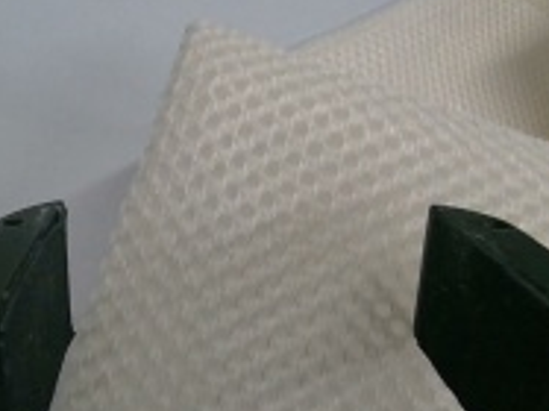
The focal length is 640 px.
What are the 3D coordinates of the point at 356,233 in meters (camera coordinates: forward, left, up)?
(0.136, -0.016, -0.006)

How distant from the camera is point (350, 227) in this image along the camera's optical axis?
0.136 metres

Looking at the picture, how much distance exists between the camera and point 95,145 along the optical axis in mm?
171

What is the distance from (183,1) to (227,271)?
115 mm

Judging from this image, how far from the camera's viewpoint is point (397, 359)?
13.0 centimetres

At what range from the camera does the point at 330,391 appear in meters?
0.123

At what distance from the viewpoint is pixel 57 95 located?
17.1cm

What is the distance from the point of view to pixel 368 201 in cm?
14.0

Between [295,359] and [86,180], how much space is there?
0.256 ft

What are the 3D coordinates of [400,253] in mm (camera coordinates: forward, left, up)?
(137, -25, -10)

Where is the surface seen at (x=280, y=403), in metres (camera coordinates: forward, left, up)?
(0.118, -0.001, -0.037)

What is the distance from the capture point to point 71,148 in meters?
0.167

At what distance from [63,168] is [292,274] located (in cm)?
7.3

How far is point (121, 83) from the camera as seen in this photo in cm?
18.2

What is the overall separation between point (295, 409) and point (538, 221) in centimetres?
7.5

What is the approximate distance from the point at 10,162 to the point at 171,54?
6.3 cm

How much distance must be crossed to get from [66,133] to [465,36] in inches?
6.38

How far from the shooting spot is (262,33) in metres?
0.216
